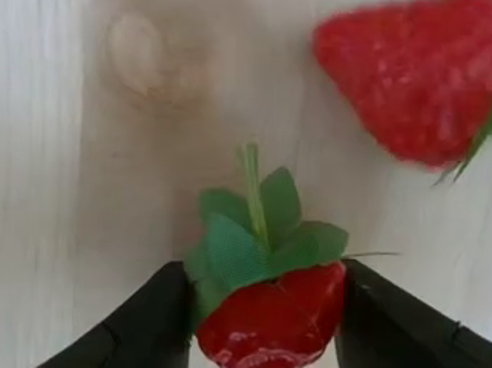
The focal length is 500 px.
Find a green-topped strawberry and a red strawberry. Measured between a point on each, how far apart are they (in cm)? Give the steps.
Green-topped strawberry: at (265, 270), depth ≈ 8.4 cm
Red strawberry: at (265, 335), depth ≈ 8.3 cm
Difference in the image plane ≈ 1.1 cm
Depth difference = 8.4 - 8.3 = 0.1 cm
Total distance = √(difference in the image plane² + depth difference²) = √(1.1² + 0.1²) = 1.1 cm
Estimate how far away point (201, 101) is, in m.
0.103
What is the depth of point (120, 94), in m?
0.100
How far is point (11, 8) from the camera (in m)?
0.094
